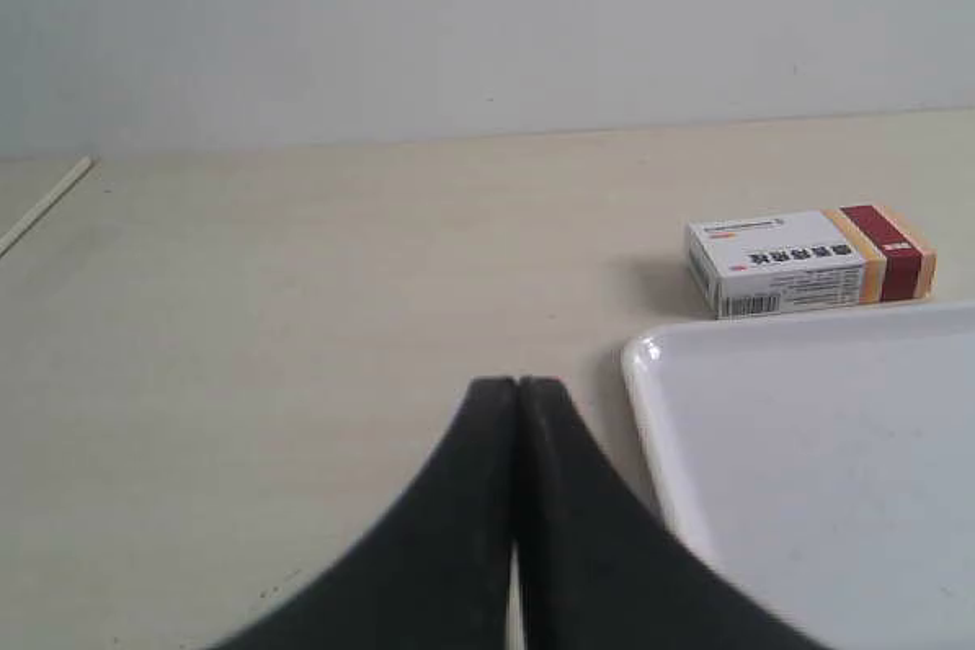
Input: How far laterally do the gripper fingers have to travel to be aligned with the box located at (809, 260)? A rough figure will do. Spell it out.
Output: Sixteen centimetres to the right.
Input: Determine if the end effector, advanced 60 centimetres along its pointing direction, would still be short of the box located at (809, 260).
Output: No.
